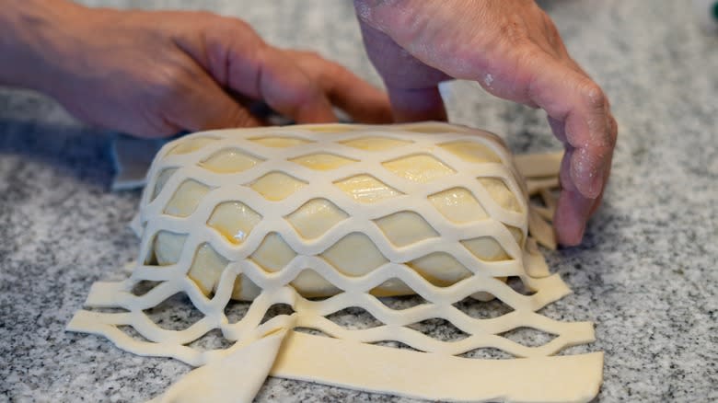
The golden glazed pastry at (348, 181) appears at a camera distance of 24.7 inches.
In camera coordinates, pixel (335, 341) has a depth of 24.0 inches.
The distance between the lens and pixel (700, 270) is 26.2 inches.
distance from pixel (658, 231) to the golden glazed pastry at (348, 181) is roughly 7.9 inches
Pixel (88, 25) has a depth from the camera of 29.6 inches.
